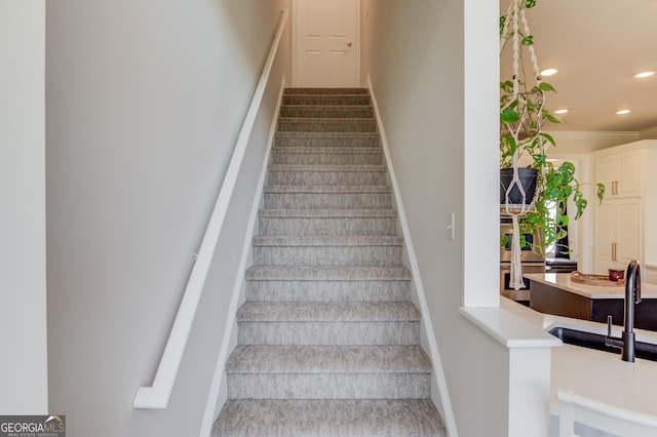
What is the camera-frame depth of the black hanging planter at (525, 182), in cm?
123.8
